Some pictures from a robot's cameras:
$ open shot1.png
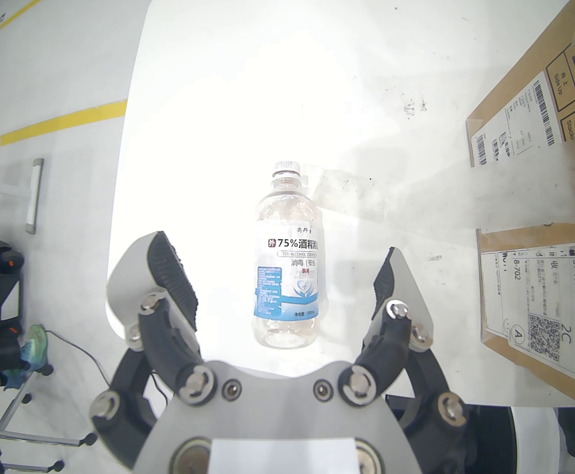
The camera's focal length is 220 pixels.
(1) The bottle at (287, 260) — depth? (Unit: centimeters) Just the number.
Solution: 18.9
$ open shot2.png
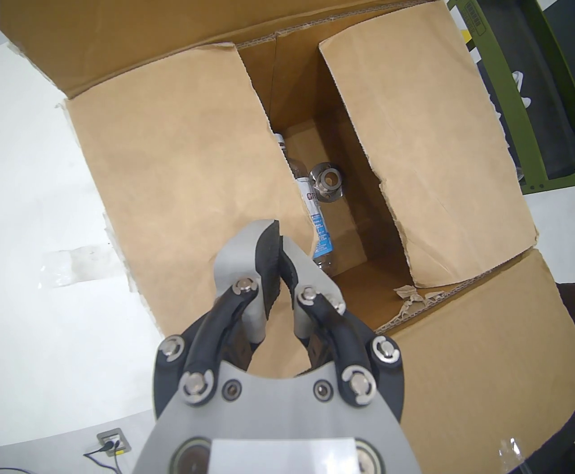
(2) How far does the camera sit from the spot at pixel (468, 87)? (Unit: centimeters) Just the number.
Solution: 16.5
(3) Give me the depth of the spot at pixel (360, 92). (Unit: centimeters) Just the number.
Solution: 16.3
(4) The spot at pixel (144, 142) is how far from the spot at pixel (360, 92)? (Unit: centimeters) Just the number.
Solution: 16.3
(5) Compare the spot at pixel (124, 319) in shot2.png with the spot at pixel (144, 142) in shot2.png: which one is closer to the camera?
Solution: spot at pixel (144, 142) in shot2.png
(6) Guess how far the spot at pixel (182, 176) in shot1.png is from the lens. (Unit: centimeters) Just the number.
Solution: 29.3
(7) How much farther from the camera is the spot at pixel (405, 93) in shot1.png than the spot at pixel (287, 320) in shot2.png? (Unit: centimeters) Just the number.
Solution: 8.8
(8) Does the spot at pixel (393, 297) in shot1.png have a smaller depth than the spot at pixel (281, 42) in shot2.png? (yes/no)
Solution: Yes.
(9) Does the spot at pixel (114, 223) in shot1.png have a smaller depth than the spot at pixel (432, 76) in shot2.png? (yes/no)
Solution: No.
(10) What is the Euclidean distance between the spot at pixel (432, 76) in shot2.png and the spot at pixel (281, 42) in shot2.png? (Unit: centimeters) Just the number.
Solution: 12.5
